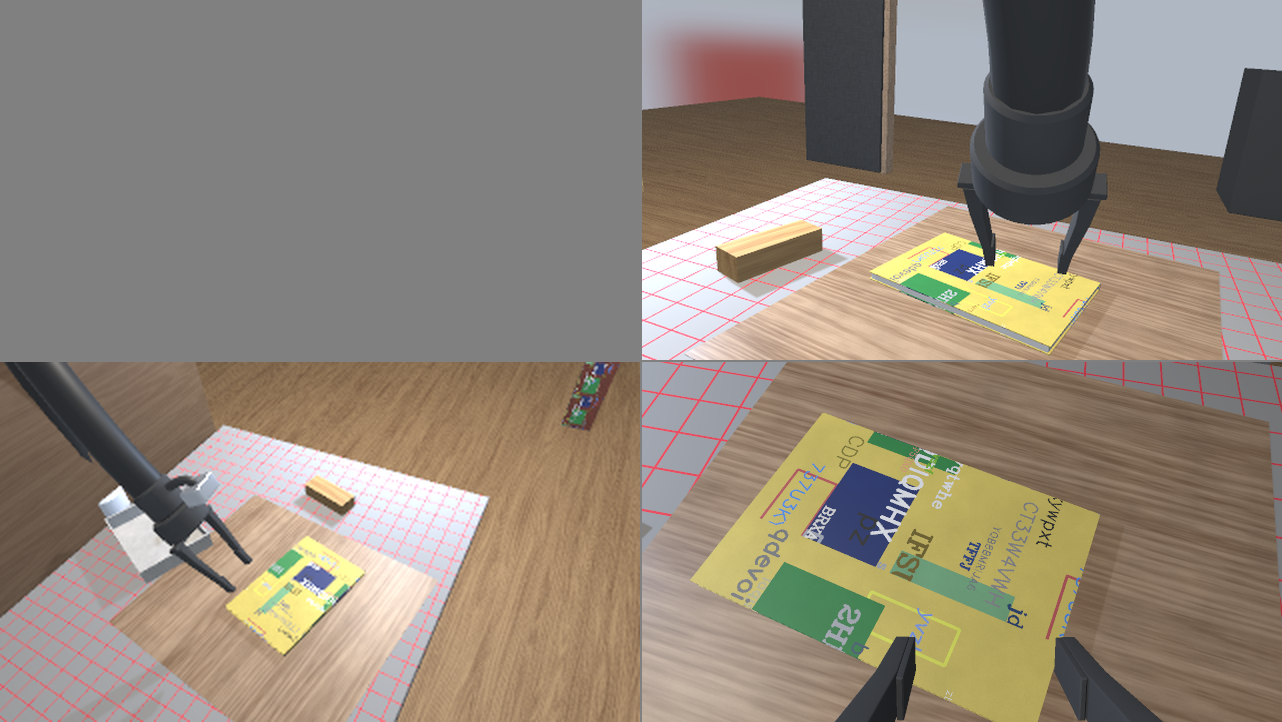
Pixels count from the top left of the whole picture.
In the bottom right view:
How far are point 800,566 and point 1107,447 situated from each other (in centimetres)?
23.4

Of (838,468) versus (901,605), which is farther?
(838,468)

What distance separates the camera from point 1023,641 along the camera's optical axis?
0.217 m

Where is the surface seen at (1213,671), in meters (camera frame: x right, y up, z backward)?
(0.146, -0.075, -0.223)

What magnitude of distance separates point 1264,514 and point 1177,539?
71 mm

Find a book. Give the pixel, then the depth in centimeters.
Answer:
(911,564), 23.5 centimeters

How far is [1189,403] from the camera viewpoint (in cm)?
31.7

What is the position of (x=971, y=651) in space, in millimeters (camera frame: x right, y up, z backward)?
(5, -61, -213)

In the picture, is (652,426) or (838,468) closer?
(838,468)

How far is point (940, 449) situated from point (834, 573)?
12.0cm

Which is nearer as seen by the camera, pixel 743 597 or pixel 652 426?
pixel 743 597

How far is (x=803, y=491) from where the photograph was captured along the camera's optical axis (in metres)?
0.254

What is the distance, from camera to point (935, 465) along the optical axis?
268mm

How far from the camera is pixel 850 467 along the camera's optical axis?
0.264 metres

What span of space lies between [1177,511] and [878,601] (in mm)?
213

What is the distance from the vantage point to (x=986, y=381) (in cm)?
31.9

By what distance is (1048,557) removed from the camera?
0.240m

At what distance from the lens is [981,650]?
214 millimetres
